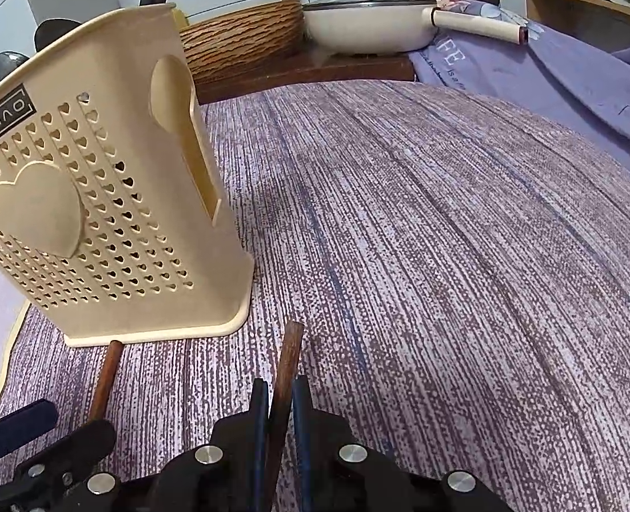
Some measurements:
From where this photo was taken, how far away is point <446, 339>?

15.1 centimeters.

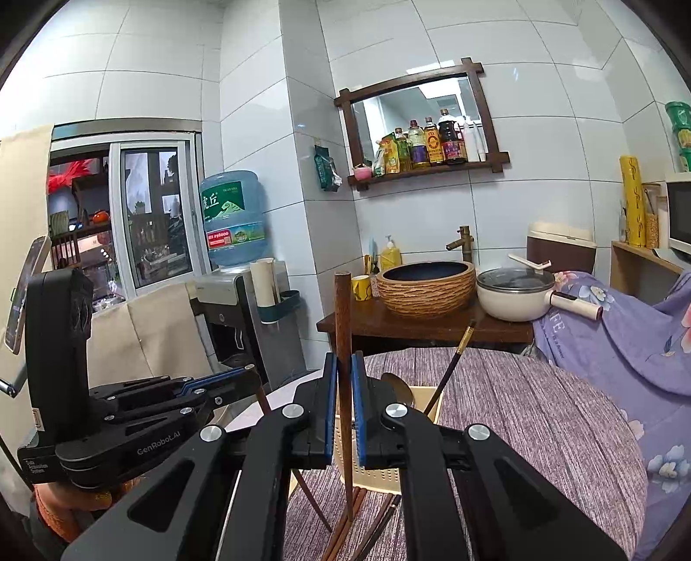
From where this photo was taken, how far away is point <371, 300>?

121.0 centimeters.

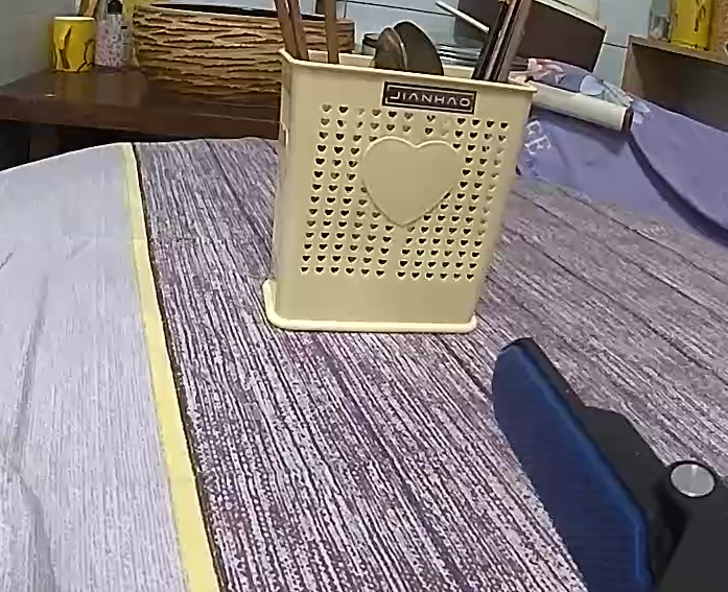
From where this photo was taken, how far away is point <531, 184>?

75.2 centimeters.

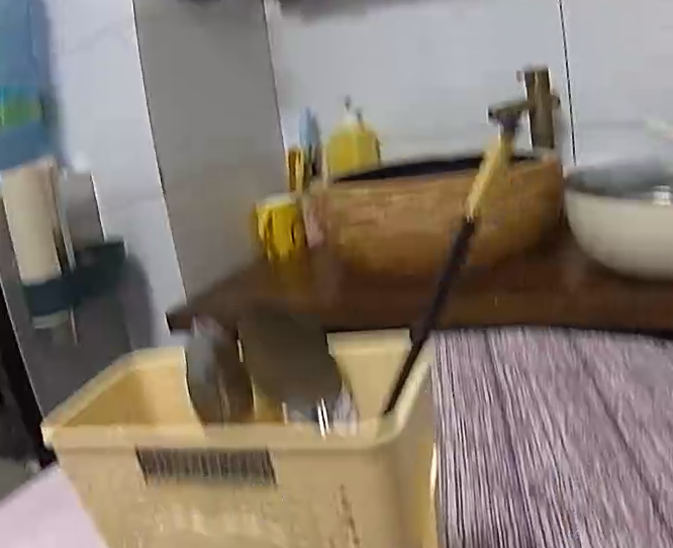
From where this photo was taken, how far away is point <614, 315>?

67.3 centimeters.

